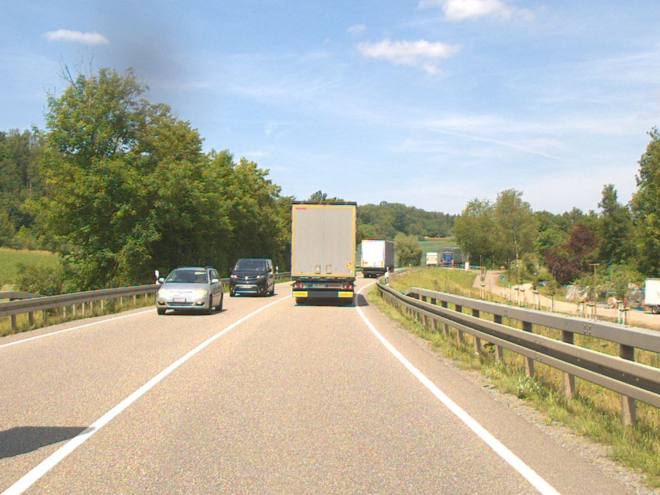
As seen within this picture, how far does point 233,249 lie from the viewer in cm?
7872

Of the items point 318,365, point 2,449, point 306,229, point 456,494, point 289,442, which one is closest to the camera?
point 456,494

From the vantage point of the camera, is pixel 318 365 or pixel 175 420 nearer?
pixel 175 420

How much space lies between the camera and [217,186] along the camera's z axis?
63.4 meters

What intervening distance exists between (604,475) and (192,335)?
48.4 ft

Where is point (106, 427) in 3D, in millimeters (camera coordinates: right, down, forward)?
(-2148, 1651, 8792)

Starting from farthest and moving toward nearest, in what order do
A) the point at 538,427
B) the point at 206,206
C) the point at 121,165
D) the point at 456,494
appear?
the point at 206,206
the point at 121,165
the point at 538,427
the point at 456,494

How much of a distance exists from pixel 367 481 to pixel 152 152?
49357 millimetres

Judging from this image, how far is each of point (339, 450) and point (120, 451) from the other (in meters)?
1.82

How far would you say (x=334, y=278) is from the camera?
35.6m

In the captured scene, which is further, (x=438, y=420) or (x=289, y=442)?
(x=438, y=420)

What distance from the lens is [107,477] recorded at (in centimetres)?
667

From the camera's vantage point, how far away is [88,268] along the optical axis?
51.3m

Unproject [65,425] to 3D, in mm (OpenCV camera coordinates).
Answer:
(-2565, 1640, 8866)

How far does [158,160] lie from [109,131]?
3.67m

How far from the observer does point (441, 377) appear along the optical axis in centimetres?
1327

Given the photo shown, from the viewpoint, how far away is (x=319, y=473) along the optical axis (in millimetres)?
6924

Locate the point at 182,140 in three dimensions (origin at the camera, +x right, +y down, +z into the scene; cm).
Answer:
(-886, -613, 5551)

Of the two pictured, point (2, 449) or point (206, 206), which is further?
point (206, 206)

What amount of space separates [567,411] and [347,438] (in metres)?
2.76

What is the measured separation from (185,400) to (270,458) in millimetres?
3363

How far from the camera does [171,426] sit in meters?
8.91

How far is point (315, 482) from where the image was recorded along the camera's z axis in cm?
666
